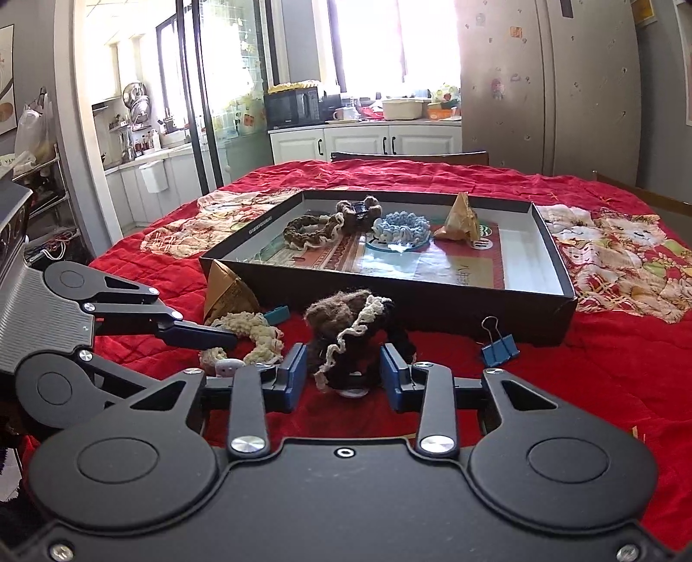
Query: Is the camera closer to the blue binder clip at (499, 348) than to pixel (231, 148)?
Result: Yes
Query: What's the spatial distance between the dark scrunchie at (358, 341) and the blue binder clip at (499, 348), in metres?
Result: 0.11 m
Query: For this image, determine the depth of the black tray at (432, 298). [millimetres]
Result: I'd say 215 mm.
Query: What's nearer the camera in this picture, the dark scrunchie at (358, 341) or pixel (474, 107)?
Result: The dark scrunchie at (358, 341) is nearer the lens.
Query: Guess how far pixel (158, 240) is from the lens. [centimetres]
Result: About 47 cm.
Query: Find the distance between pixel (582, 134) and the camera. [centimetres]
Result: Pixel (582, 134) sits about 106 cm away.
